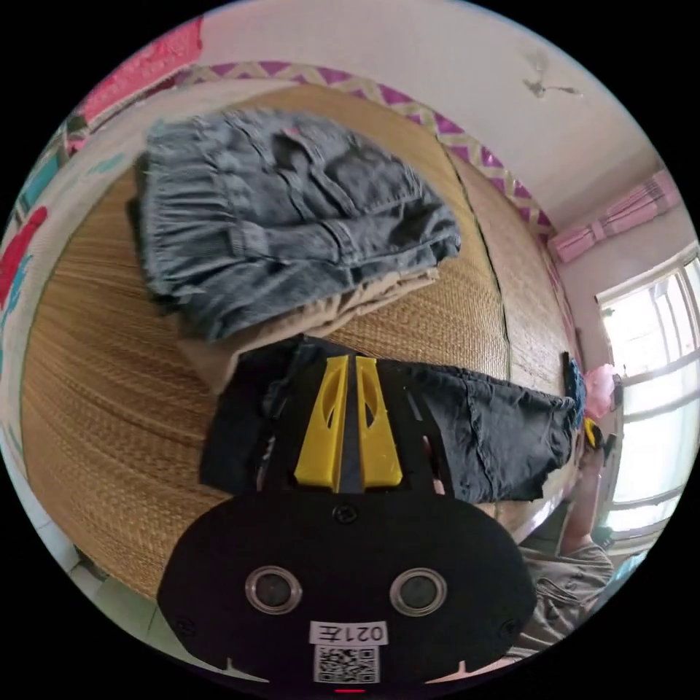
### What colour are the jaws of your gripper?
Bright yellow

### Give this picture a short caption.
Sorting clothes on a woven mat

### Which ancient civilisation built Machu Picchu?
The Inca built Machu Picchu in the 15th century.

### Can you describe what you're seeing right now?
I see a fisheye view of a room where folded clothes lie on a woven straw-like mat in front of my gripper, with a bright window off to the right.

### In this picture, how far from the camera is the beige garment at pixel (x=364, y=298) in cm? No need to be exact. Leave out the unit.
29

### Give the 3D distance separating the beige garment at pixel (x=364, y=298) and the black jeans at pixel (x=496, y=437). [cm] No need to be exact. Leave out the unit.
46

